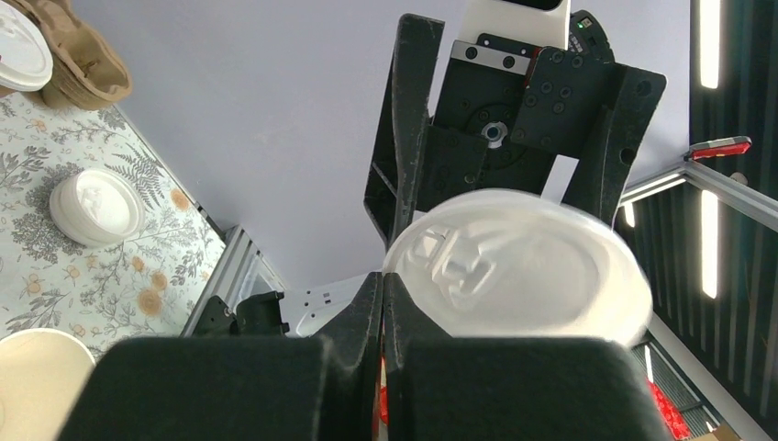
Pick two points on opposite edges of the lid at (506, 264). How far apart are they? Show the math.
True span: about 10.2 cm
Edges: (387, 257), (641, 272)
Span in the image = sqrt((641 - 387)^2 + (272 - 257)^2) = 254 px
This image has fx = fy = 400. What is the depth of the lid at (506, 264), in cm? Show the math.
Depth = focal length * true span / span in the image = 400 * 10.2 / 254 = 16.1 cm
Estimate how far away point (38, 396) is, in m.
0.335
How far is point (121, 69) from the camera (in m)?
0.553
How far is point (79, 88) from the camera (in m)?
0.479
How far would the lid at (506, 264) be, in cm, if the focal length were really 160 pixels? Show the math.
Depth = focal length * true span / span in the image = 160 * 10.2 / 254 = 6.4 cm
